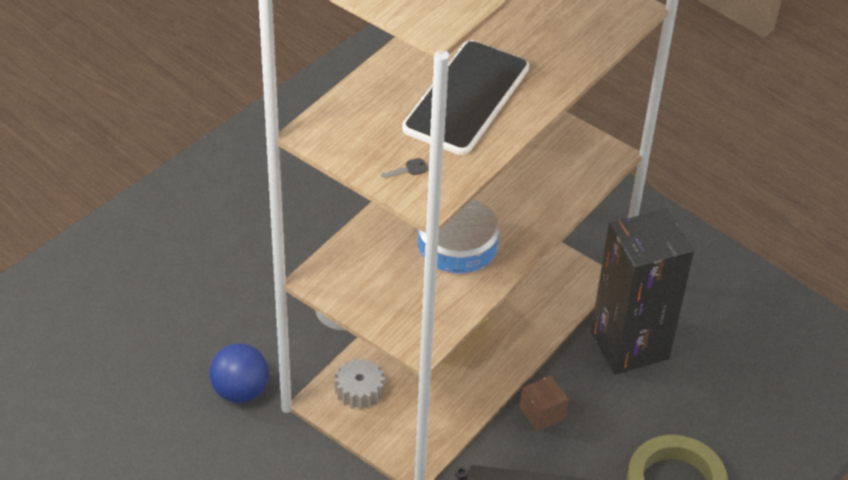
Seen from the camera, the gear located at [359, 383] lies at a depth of 6.2 ft.
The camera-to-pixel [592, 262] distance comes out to 6.7 ft.
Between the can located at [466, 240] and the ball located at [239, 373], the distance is 1.0 ft.
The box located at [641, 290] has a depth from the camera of 6.0 ft.
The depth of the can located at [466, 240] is 5.7 ft.
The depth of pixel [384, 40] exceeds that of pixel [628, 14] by 2.0 ft.
